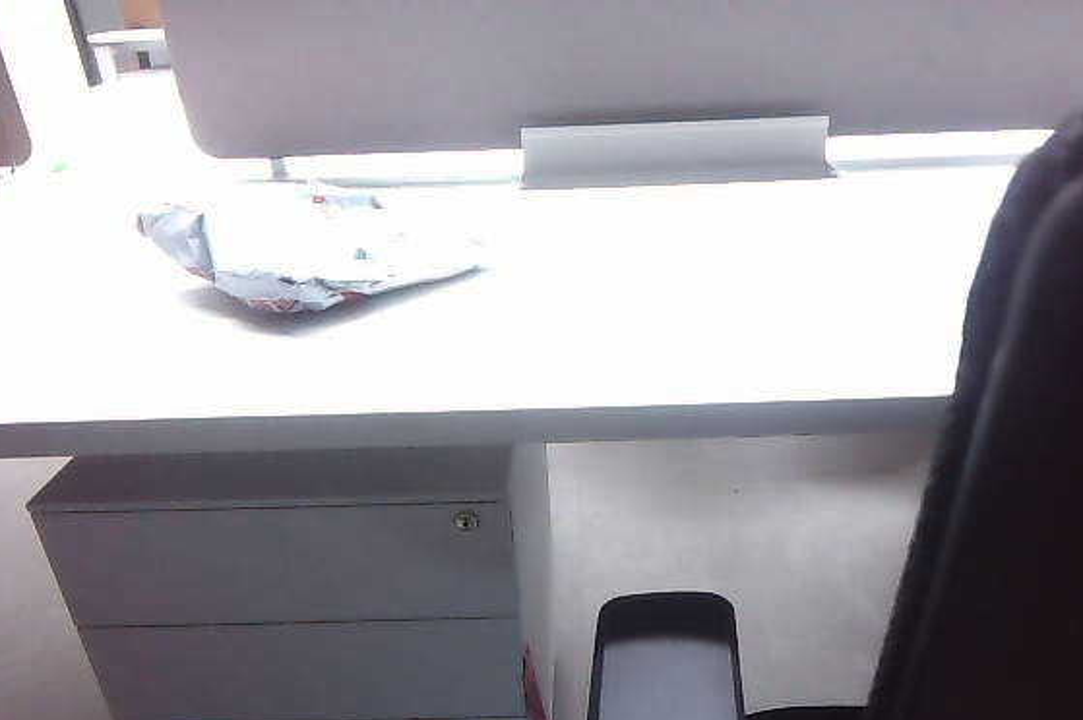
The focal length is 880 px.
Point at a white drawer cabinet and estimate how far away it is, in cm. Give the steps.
Position in the image: (293, 660)
Opposite edges: (104, 691), (521, 675)
Span in the image = √((521 - 104)² + (691 - 675)²) = 417 px
Real span ≈ 39.9 cm
Distance from the camera = focal length × real span / span in the image = 880 × 39.9 / 417 = 84.2 cm
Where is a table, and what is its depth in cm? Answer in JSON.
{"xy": [593, 330], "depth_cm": 63.7}
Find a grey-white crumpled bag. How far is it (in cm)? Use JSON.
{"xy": [312, 254], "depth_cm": 69.7}
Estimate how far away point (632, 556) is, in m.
1.740
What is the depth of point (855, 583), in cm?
164.1
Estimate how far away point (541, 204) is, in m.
0.975
